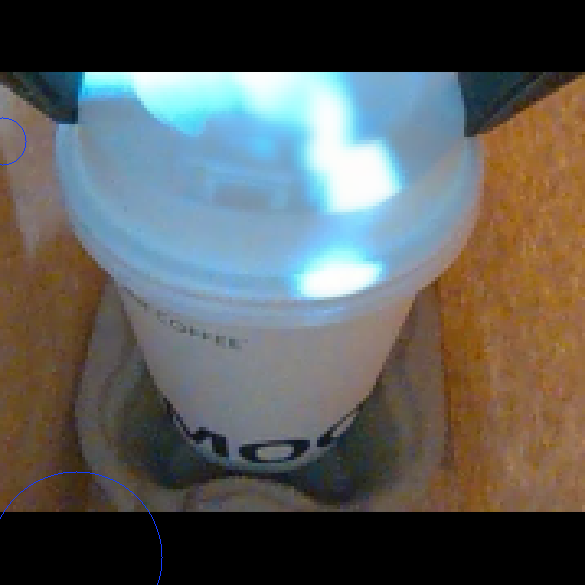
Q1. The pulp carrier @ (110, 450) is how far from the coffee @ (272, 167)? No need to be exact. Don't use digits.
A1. fourteen centimetres

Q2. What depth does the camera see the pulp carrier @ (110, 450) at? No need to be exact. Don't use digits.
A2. twenty-four centimetres

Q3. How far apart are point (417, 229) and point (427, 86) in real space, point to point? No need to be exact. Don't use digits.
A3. three centimetres

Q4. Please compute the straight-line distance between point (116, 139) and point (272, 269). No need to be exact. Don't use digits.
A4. four centimetres

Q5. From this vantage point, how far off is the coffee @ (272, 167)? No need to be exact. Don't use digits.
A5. thirteen centimetres

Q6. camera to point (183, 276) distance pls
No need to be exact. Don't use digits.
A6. thirteen centimetres

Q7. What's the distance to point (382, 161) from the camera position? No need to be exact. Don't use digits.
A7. thirteen centimetres

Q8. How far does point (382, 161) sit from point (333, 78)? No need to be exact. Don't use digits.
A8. two centimetres

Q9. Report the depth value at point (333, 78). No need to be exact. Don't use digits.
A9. fourteen centimetres

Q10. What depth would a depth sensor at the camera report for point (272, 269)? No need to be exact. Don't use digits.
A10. thirteen centimetres

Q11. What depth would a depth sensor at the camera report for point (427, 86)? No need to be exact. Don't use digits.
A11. fourteen centimetres

